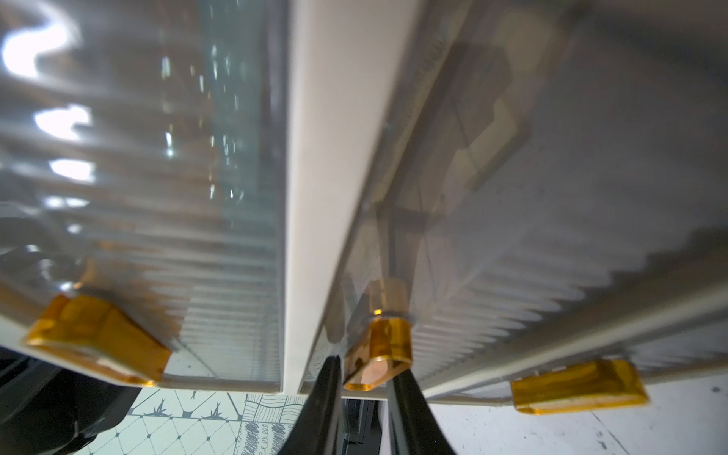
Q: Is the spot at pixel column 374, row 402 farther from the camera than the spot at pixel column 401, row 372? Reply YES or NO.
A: YES
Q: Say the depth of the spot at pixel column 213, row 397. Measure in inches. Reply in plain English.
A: 22.1 in.
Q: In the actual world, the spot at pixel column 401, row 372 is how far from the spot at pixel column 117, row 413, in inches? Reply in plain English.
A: Around 7.4 in, point to point.
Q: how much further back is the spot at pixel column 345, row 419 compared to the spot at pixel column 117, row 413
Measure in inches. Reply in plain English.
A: My estimate is 10.8 in.
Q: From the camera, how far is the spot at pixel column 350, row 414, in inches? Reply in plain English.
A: Estimated at 17.1 in.
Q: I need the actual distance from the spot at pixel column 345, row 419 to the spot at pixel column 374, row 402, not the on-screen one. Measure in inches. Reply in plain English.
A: About 2.4 in apart.
